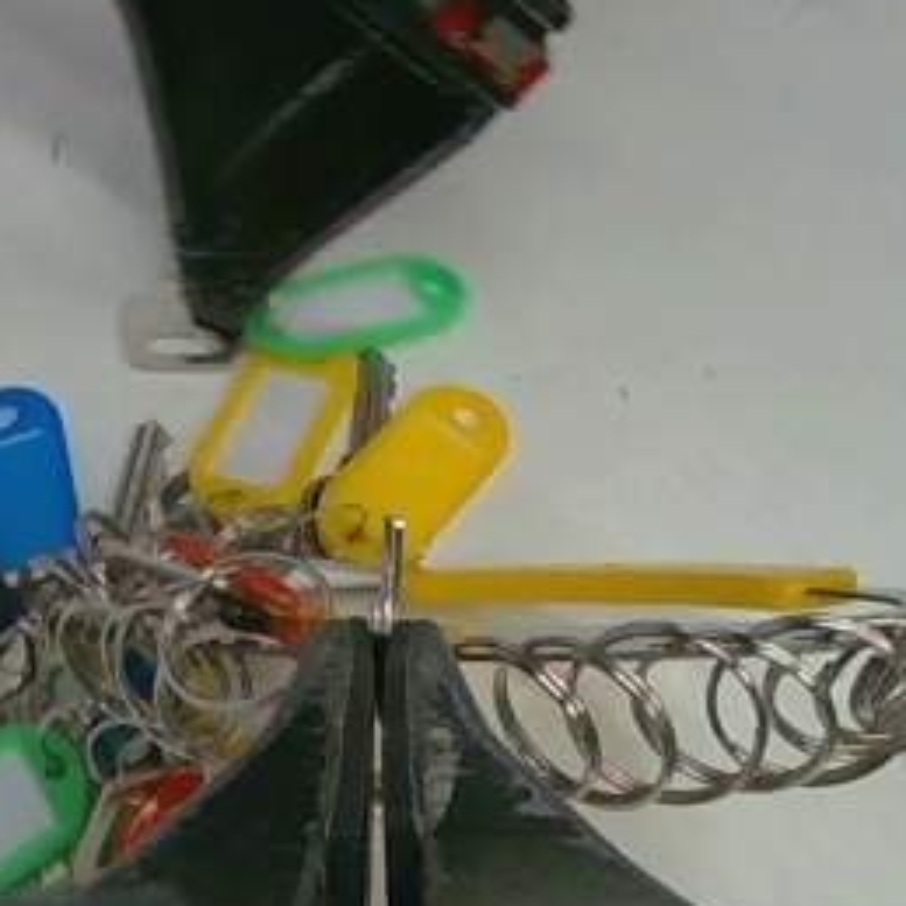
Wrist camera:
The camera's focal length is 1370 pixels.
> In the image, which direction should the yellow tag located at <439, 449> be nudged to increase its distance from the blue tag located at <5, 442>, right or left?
right
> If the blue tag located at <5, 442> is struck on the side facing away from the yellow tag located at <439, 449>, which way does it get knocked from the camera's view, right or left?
right
